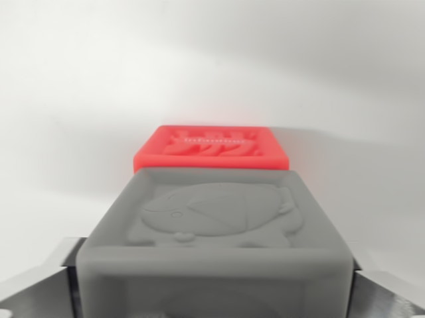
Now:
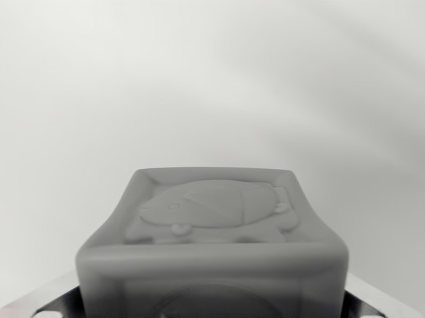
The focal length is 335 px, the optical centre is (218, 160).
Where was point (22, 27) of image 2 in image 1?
[381, 229]
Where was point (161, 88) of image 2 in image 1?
out of view
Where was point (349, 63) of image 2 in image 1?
out of view
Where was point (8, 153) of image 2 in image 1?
out of view
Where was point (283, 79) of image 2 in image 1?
out of view
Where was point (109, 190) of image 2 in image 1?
out of view
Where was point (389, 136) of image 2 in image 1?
out of view
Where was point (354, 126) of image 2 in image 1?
out of view
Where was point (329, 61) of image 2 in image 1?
out of view
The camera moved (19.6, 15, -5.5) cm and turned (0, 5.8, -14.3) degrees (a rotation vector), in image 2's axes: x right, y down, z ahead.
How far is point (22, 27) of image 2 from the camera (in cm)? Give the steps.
In image 1: (381, 229)
Lens distortion: small
Without the rotation = (381, 229) rotated by (0, -5.8, 14.3) degrees = (320, 259)
Parallax in x = 320 - 22 = 298 px
Pixels from centre = 320 - 218 = 102 px
Depth = (focal length * move right - pixels from centre * move ahead) / parallax = (335 * 19.6 - 102 * (-5.5)) / 298 = (6566 - (-561)) / 298 = 7127 / 298 = 23.9 cm
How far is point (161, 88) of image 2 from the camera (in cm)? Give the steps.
In image 1: out of view, so can't triangulate
Depth ~ 25.4 cm
